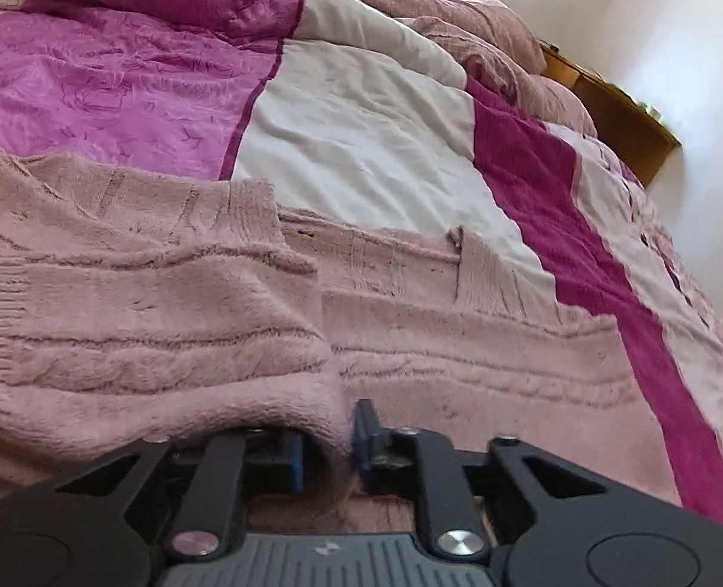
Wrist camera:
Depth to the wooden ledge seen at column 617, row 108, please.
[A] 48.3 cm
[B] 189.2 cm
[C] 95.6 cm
[B]
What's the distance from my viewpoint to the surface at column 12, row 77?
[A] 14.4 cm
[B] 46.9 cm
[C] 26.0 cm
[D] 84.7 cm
[C]
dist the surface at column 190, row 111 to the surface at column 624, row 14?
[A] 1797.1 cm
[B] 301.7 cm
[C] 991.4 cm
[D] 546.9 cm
[B]
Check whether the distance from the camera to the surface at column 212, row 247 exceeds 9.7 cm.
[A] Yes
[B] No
[A]
